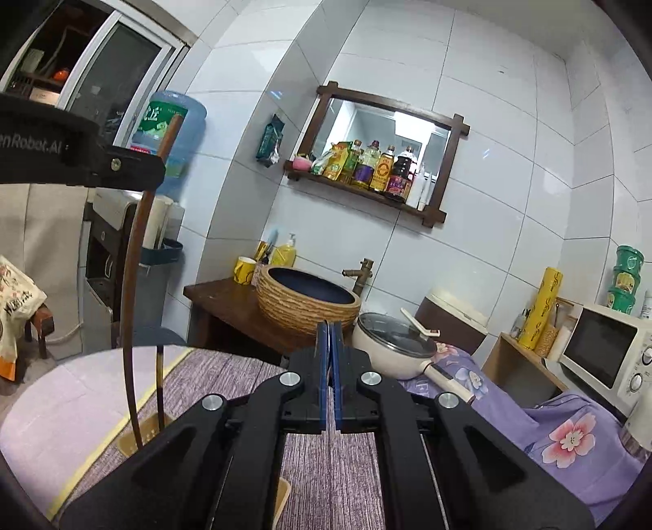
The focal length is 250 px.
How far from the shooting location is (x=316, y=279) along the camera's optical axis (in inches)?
42.14

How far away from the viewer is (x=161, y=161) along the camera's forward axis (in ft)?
0.331

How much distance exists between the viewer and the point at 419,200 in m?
0.975

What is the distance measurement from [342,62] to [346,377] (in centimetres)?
154.7

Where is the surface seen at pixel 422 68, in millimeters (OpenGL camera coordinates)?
(520, 1051, -974)

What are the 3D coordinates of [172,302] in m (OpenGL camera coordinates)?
(-0.656, -0.166, -0.919)

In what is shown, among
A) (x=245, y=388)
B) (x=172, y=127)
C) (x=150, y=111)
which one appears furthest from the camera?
(x=150, y=111)

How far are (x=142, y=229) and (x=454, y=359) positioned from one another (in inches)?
33.44

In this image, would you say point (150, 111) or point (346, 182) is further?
point (346, 182)

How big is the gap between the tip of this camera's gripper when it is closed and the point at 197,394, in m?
0.401

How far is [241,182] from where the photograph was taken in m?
0.923

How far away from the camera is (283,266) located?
1.136 metres

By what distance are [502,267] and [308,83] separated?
4.174 feet

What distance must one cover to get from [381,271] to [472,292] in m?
0.444

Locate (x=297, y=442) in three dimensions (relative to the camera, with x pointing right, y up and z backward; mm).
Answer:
(-51, -317, -361)

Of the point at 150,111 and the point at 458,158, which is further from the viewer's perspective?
the point at 458,158

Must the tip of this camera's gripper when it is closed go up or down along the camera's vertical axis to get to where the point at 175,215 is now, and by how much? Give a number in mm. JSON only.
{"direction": "up", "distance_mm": 224}

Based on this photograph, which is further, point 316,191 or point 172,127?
point 316,191

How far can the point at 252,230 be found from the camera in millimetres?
1129

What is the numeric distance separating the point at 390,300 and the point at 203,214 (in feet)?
2.840

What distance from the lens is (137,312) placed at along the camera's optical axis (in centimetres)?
78.7

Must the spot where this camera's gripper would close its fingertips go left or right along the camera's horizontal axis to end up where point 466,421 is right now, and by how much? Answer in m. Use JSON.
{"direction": "right", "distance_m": 0.040}

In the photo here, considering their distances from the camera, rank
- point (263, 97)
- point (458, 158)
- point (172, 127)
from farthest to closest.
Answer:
point (458, 158) > point (263, 97) > point (172, 127)

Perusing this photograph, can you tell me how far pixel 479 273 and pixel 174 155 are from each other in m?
1.347

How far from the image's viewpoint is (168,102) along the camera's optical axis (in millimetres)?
614

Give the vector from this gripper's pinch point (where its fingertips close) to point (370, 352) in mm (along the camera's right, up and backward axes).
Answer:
(127, -220, -555)

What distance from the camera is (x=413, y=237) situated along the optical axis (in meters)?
1.059
